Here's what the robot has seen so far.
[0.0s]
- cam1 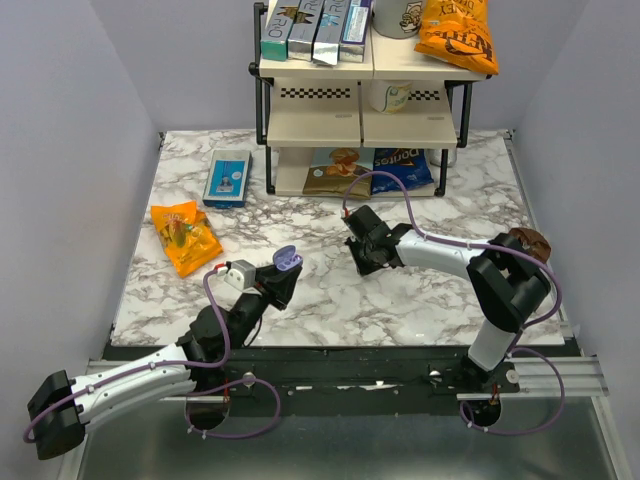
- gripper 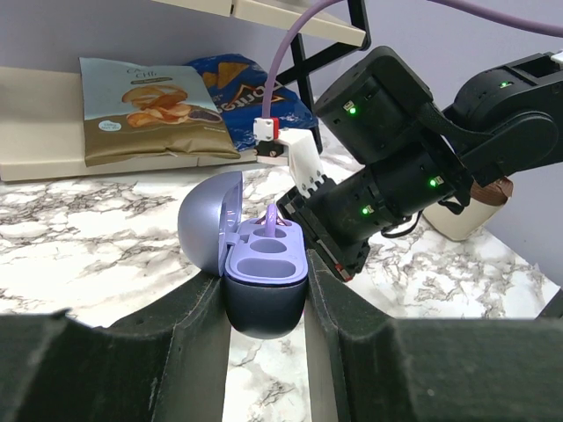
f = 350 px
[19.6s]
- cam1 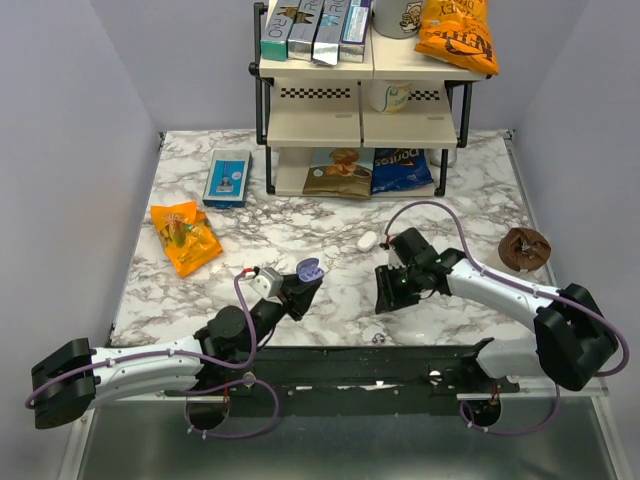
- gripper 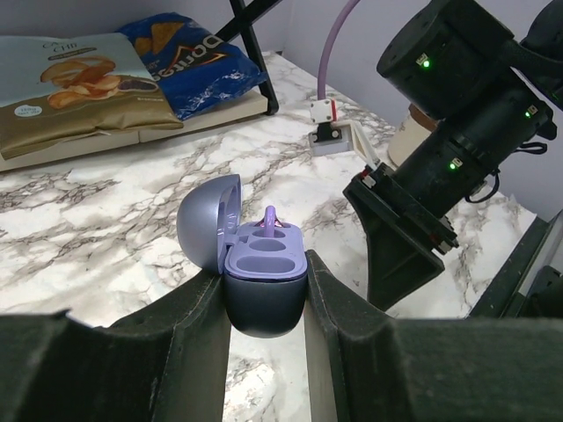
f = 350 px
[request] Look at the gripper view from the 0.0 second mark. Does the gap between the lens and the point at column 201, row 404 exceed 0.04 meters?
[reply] Yes.
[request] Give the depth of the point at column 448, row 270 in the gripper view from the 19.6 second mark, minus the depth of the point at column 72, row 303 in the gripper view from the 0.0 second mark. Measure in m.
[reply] 0.14 meters.
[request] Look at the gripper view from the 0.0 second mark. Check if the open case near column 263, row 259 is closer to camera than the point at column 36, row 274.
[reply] Yes.
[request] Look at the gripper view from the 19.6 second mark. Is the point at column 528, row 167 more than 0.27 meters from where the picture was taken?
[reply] Yes.
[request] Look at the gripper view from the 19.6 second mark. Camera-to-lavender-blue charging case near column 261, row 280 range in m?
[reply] About 0.10 meters.
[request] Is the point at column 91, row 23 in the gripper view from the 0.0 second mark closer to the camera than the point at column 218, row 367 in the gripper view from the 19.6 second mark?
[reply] No.
